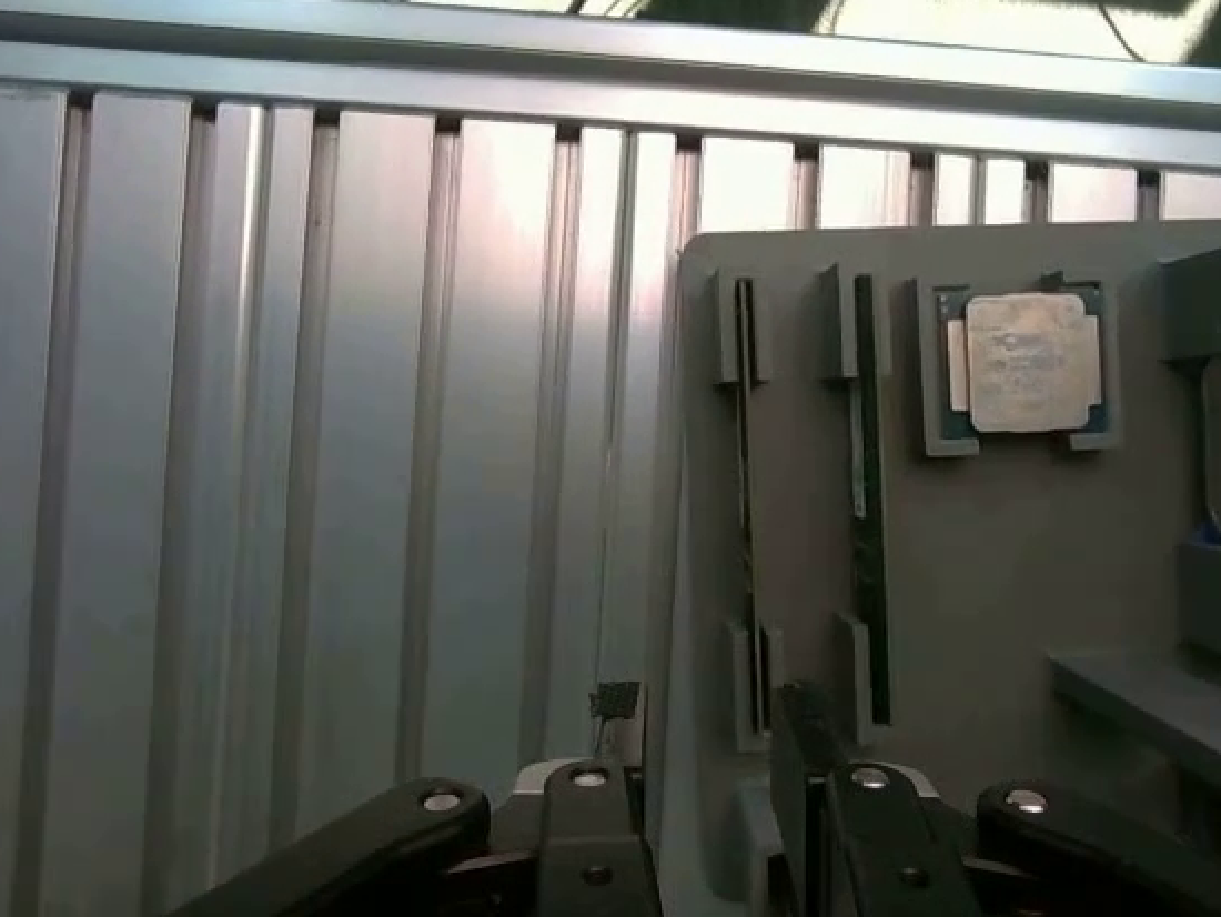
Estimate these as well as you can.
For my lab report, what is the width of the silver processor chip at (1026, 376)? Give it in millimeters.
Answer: 47 mm
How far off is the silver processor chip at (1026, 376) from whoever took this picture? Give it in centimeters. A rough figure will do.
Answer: 27 cm
